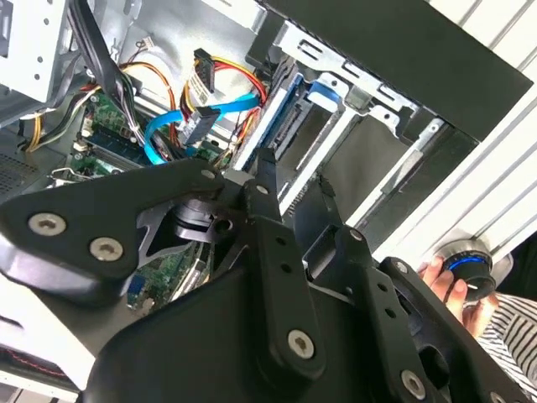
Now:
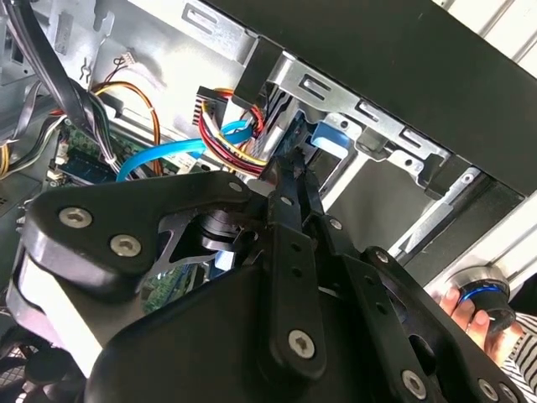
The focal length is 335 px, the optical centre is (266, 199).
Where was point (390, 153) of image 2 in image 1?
[371, 108]
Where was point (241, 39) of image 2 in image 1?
[255, 11]
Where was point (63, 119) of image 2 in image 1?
[89, 96]
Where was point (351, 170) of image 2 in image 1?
[340, 123]
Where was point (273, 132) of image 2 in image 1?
[277, 92]
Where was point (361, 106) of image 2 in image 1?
[346, 65]
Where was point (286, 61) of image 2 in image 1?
[288, 29]
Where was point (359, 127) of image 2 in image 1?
[346, 85]
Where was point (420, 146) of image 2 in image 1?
[394, 99]
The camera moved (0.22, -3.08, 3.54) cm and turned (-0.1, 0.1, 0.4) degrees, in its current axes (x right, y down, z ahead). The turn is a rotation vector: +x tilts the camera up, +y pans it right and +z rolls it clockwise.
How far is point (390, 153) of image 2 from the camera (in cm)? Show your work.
Same point in image 1: (371, 108)
Lens distortion: small
Without the rotation = (371, 108) rotated by (0.1, -0.1, -0.4) degrees = (370, 107)
Shift in y = 107 − 153 = -46 px
Pixels from centre = 107 − 199 = -92 px
Depth = (focal length × move down − pixels from centre × move ahead) / shift = (335 × (-3.08) − (-92) × 3.54) / (-46) = (-1031.8 − (-325.68)) / (-46) = -706.12 / (-46) = 15.4 cm
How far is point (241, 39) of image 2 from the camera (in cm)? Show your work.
Same point in image 1: (255, 11)
Lens distortion: small
Without the rotation = (255, 11) rotated by (0.1, -0.1, -0.4) degrees = (253, 10)
Shift in y = 10 − 39 = -29 px
Pixels from centre = 10 − 199 = -189 px
Depth = (focal length × move down − pixels from centre × move ahead) / shift = (335 × (-3.08) − (-189) × 3.54) / (-29) = (-1031.8 − (-669.06)) / (-29) = -362.74 / (-29) = 12.5 cm
